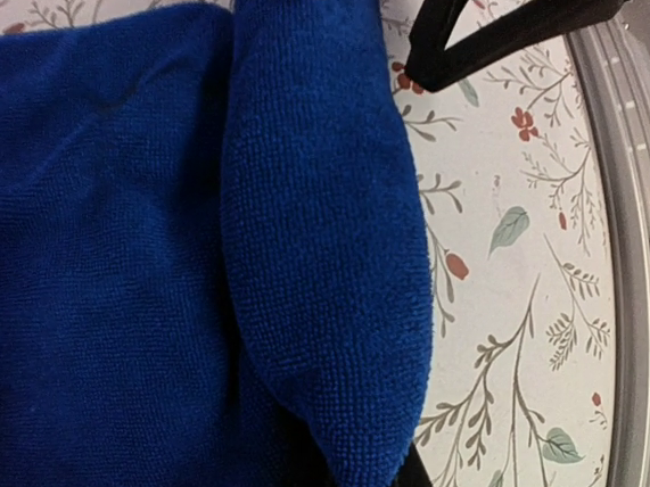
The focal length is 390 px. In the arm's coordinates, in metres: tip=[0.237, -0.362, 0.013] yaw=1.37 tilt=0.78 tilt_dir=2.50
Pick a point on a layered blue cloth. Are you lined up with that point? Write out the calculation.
Layered blue cloth: at (294, 275)
Spot straight below the gripper: (345, 422)
Error right in the image ≈ -0.024 m
Error up in the image ≈ 0.038 m
Image right, in the arm's axes = (cos(yaw), sin(yaw)) = (cos(1.37), sin(1.37)) = (0.199, 0.980)
Image up, in the arm's axes = (-sin(yaw), cos(yaw)) = (-0.980, 0.199)
Move = error right · image right + error up · image up = -0.024 · (0.199, 0.980) + 0.038 · (-0.980, 0.199) = (-0.042, -0.016) m
Goal = tip + move = (0.237, -0.362) + (-0.042, -0.016) = (0.195, -0.378) m
Distance to move = √((-0.042)² + (-0.016)²) = 0.045 m
Lined up (within 0.02 m)? 0.045 ≥ 0.02, so no
